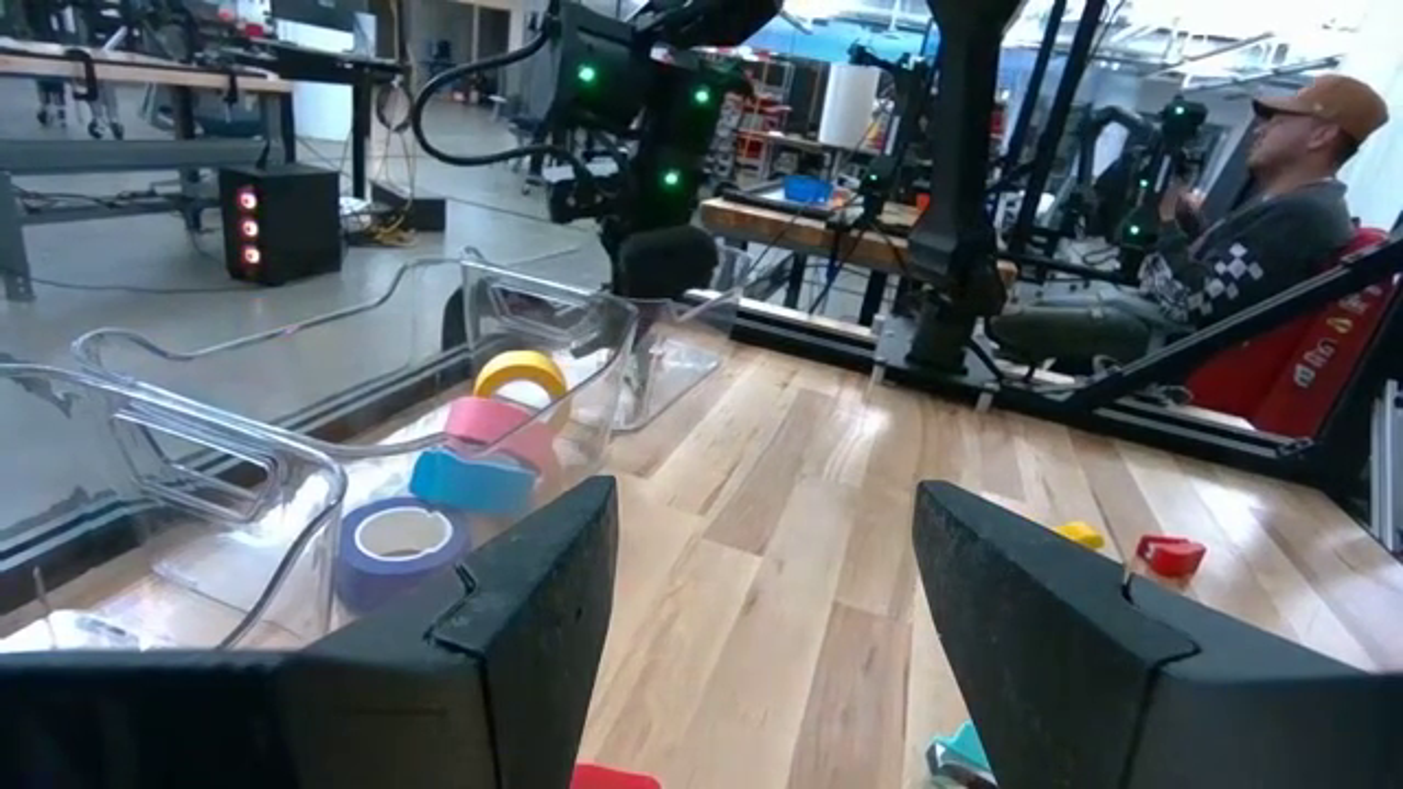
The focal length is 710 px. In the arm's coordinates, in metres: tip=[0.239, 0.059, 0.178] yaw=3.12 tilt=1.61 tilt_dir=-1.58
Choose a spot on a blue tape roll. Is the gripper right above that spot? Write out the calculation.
Blue tape roll: at (485, 485)
Where the gripper would land: below the image
Gap right in the image ≈ -0.107 m
Gap up in the image ≈ 0.236 m
Image right, in the arm's axes = (cos(yaw), sin(yaw)) = (cos(3.12), sin(3.12)) = (-1.000, 0.022)
Image up, in the arm's axes = (-sin(yaw), cos(yaw)) = (-0.022, -1.000)
Move = gap right × image right + gap up × image up = -0.107 × (-1.000, 0.022) + 0.236 × (-0.022, -1.000) = (0.102, -0.238) m
Goal = tip + move = (0.239, 0.059) + (0.102, -0.238) = (0.341, -0.179) m
Length of the move = √(0.102² + (-0.238)²) = 0.259 m
Lined up (within 0.02 m)? 0.259 ≥ 0.02, so no
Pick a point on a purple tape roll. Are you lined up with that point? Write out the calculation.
Purple tape roll: at (406, 538)
Where the gripper would land: below the image
Gap right in the image ≈ -0.132 m
Gap up in the image ≈ 0.198 m
Image right, in the arm's axes = (cos(yaw), sin(yaw)) = (cos(3.12), sin(3.12)) = (-1.000, 0.022)
Image up, in the arm's axes = (-sin(yaw), cos(yaw)) = (-0.022, -1.000)
Move = gap right × image right + gap up × image up = -0.132 × (-1.000, 0.022) + 0.198 × (-0.022, -1.000) = (0.128, -0.201) m
Goal = tip + move = (0.239, 0.059) + (0.128, -0.201) = (0.367, -0.142) m
Length of the move = √(0.128² + (-0.201)²) = 0.238 m
Lined up (within 0.02 m)? 0.238 ≥ 0.02, so no
